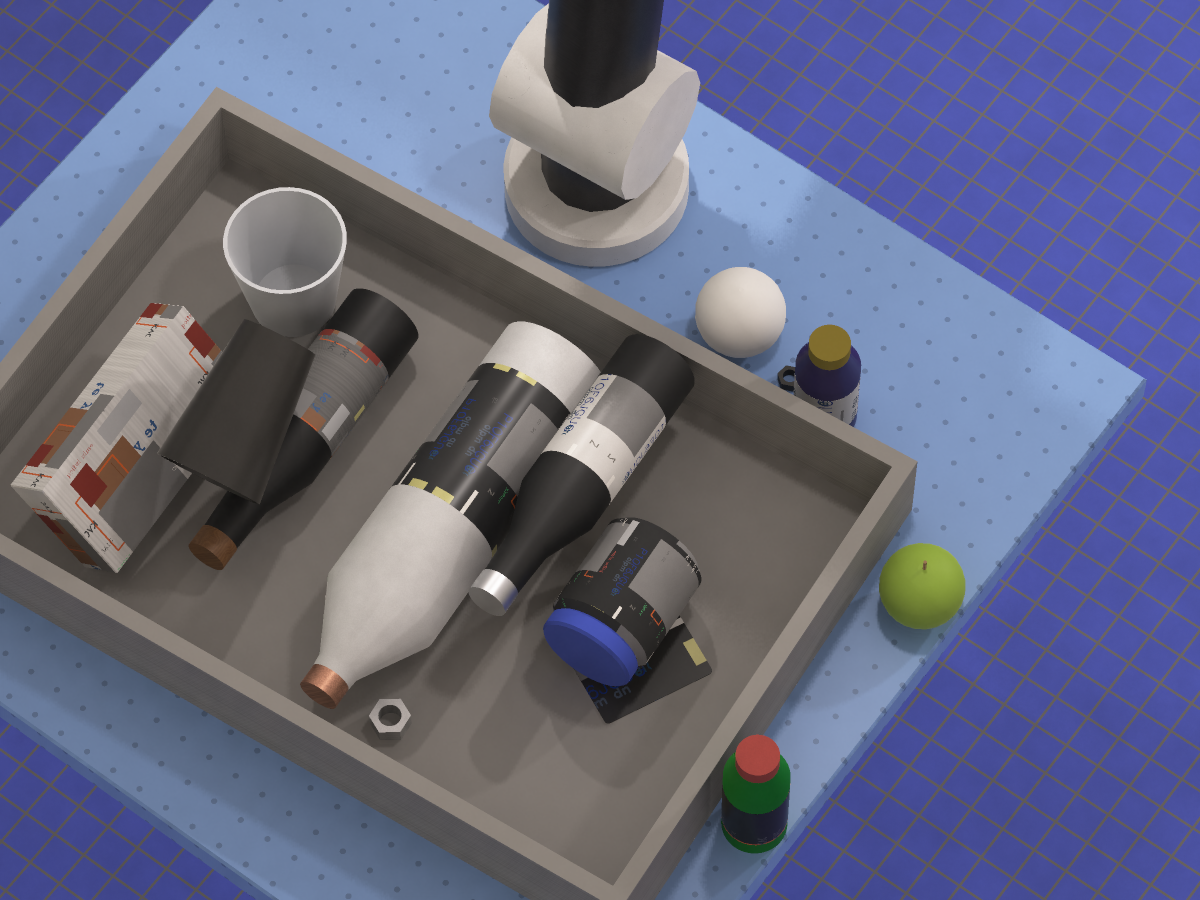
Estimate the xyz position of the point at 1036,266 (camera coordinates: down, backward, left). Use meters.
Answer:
(-0.167, -3.958, -0.397)

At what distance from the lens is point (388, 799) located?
3.000 m

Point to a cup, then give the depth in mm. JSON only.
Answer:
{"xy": [287, 258], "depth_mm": 3226}

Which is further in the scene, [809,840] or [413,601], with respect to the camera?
[809,840]

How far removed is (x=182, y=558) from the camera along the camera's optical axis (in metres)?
3.124

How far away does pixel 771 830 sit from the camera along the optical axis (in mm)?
2985

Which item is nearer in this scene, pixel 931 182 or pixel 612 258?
pixel 612 258

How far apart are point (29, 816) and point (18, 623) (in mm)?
643

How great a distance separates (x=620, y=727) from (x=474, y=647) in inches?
4.77

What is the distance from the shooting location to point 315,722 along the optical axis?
2.983 metres

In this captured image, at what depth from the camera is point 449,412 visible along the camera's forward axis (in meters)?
3.096

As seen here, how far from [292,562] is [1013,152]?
1135 mm

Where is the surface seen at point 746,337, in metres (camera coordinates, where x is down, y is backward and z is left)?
(-0.082, -3.152, -0.106)

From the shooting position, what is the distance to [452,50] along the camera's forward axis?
10.919ft

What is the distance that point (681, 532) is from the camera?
10.266 feet

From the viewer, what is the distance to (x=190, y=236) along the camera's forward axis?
3.250 meters

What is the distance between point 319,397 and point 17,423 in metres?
0.229

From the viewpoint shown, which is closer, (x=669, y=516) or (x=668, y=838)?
(x=668, y=838)
